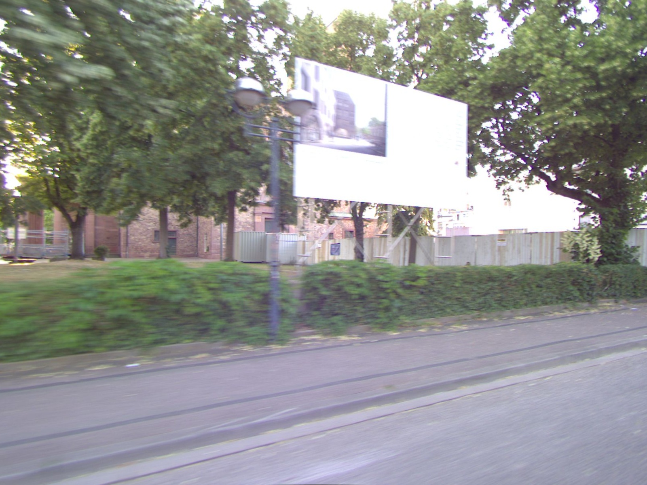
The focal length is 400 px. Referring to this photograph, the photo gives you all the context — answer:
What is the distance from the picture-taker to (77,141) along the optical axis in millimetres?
21458

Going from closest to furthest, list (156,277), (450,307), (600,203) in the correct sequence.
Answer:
(156,277) → (450,307) → (600,203)

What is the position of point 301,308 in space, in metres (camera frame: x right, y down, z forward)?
(-0.41, 1.15, 7.22)

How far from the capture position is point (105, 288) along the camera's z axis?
497 centimetres

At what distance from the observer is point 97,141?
21.8m

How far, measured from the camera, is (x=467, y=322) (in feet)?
25.3

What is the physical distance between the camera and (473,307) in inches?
334

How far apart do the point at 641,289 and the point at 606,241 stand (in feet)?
5.49

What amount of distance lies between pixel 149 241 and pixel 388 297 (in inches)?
1841

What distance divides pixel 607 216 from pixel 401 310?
909 centimetres

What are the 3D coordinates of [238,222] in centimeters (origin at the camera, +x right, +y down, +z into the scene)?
(-1012, -234, 4747)

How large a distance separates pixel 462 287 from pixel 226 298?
509cm

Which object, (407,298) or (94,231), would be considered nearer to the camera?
(407,298)

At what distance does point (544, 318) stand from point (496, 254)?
31.8 feet

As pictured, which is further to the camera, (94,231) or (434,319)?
(94,231)

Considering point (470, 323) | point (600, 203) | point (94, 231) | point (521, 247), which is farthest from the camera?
point (94, 231)

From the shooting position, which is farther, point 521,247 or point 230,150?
point 521,247

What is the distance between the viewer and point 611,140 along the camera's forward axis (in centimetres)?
1246

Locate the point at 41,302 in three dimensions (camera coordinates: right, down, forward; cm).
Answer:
(-338, 69, 473)

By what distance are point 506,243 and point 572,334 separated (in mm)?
11061

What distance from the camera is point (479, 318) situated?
26.4 ft

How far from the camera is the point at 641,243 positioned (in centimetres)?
1309

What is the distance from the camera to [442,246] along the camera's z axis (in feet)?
65.1
